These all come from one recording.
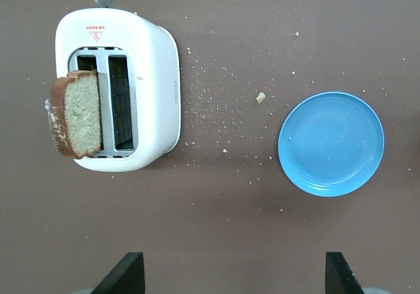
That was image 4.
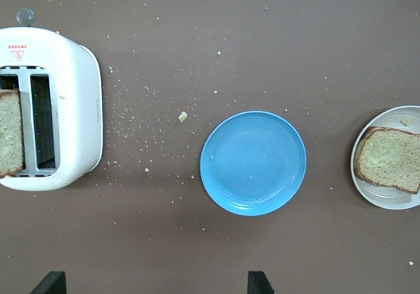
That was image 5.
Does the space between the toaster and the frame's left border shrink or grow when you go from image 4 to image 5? Shrink
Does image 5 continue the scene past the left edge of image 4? No
